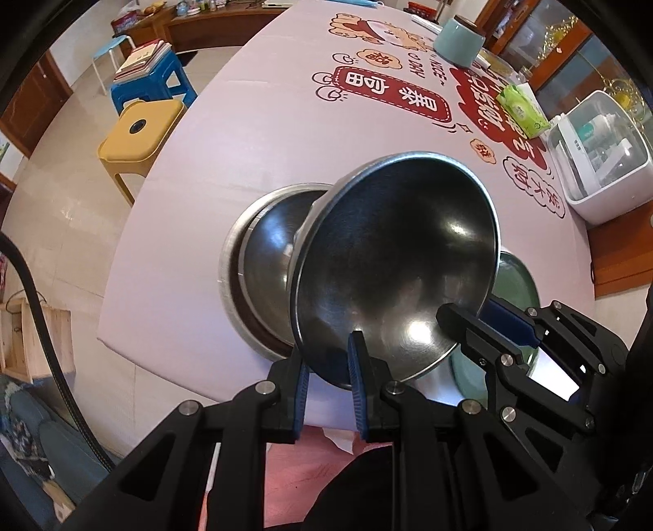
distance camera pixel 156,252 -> 205 mm
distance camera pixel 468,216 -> 112 mm
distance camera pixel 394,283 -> 131 mm
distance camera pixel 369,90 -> 300 mm
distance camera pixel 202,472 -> 49 mm
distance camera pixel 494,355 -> 87 mm
